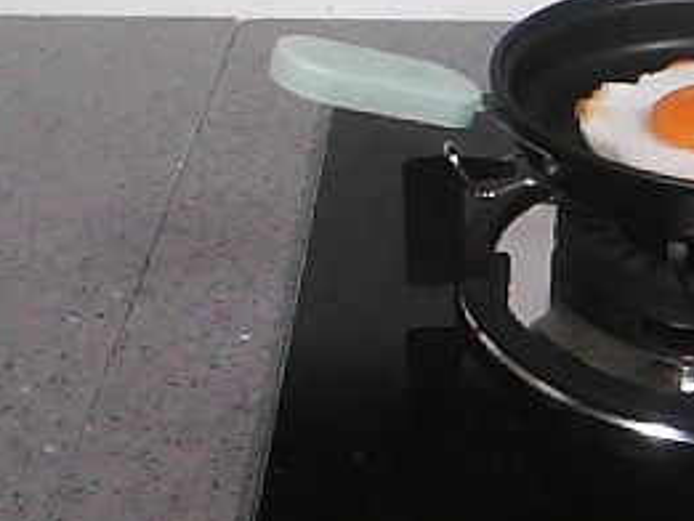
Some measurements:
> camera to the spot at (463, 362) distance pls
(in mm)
436 mm.
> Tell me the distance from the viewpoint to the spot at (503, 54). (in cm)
44.5 cm.
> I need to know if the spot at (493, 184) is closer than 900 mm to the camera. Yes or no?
Yes.
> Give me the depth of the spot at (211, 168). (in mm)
563 mm.
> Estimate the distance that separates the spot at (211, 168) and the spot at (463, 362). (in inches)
6.9 in.
